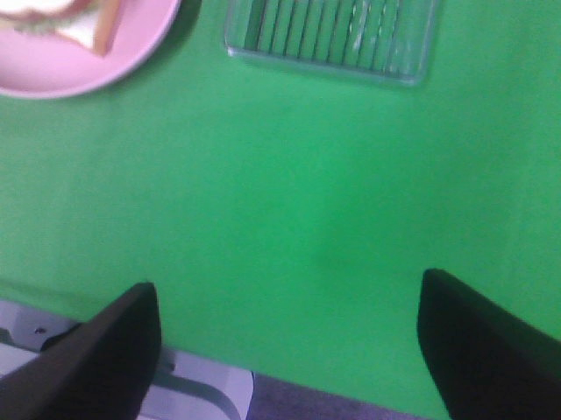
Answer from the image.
> Point the gripper at the plate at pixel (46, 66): going by the camera picture, up or down?
Up.
> Before grasping the plate, should you move the gripper right?
No.
> How far in the gripper's pointing direction does the plate lie beyond the fingertips (centimetres)? A rough figure will do.
About 25 cm.
